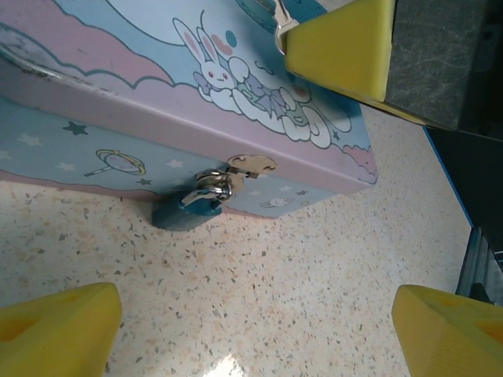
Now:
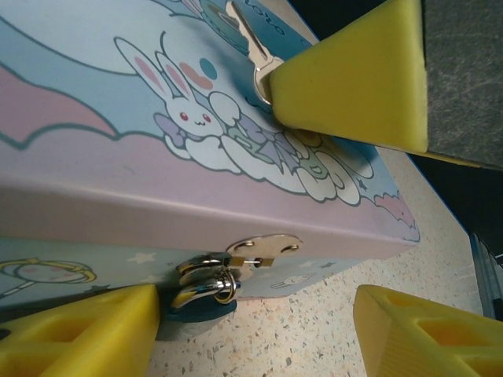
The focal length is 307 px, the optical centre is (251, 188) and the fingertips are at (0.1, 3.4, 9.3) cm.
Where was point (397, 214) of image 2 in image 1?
[361, 162]
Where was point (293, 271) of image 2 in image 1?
[276, 193]
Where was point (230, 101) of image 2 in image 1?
[243, 64]
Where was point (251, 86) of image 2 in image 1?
[269, 44]
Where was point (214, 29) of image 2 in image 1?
[240, 4]
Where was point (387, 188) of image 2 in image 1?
[359, 142]
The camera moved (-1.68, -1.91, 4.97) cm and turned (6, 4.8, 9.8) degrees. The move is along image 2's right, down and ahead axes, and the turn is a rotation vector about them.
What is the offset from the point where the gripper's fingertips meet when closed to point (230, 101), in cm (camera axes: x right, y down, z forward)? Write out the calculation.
Match in image 1: (243, 64)
Lens distortion: small
Corrected for the turn = (243, 64) rotated by (-6, -4.8, -9.8) degrees = (200, 104)
Disparity in x = 200 − 230 = -30 px
Pixels from centre = 200 − 251 = -51 px
Depth = (focal length × move right − pixels from centre × move ahead) / disparity = (307 × (-1.68) − (-51) × 4.97) / (-30) = (-515.76 − (-253.47)) / (-30) = -262.29 / (-30) = 8.7 cm
Right of the camera = (x − centre x) × depth / focal length = (230 − 251) × 8.7 / 307 = -0.6 cm
Down from the camera = (y − centre y) × depth / focal length = (101 − 188) × 8.7 / 307 = -2.5 cm
Offset = (right, down, depth) − fingertips = (-0.6, -2.5, 8.7) − (0.1, 3.4, 9.3) = (-0.7, -5.9, -0.6) cm
Between the fingers? no
